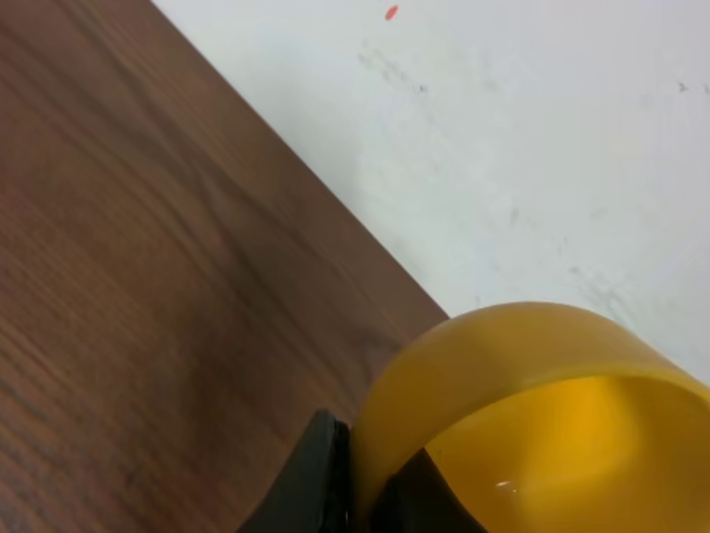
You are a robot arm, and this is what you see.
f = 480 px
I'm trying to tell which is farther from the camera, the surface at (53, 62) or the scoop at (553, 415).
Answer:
The surface at (53, 62) is the more distant one.
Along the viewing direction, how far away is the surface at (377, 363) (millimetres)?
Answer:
Somewhere near 422 millimetres.
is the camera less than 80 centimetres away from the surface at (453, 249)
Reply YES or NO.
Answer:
YES
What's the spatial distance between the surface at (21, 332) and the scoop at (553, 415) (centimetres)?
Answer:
I get 30.3 centimetres.
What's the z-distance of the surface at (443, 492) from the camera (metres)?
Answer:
I'd say 0.063 metres.
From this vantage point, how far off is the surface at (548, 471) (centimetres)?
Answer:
Estimated at 10.8 centimetres.
